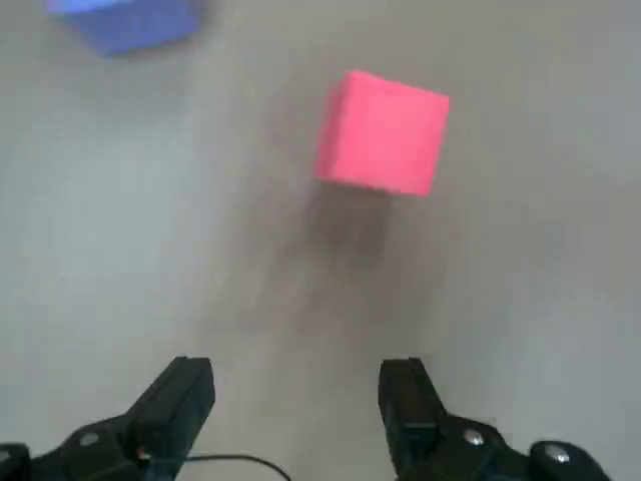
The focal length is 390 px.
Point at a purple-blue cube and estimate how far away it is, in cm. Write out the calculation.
Location: (125, 22)
Edge pixels: (73, 27), (198, 27)
Apparent span = 198 - 73 = 125 px
True span: about 7.1 cm
Distance from the camera = focal length * true span / apparent span = 390 * 7.1 / 125 = 22.2 cm
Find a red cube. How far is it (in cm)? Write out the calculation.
Location: (383, 131)
Edge pixels: (370, 187), (394, 82)
Apparent span = sqrt((394 - 370)^2 + (187 - 82)^2) = 108 px
True span: about 6.3 cm
Distance from the camera = focal length * true span / apparent span = 390 * 6.3 / 108 = 22.8 cm
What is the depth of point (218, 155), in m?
0.26
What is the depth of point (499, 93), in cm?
30.4
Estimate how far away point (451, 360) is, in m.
0.33
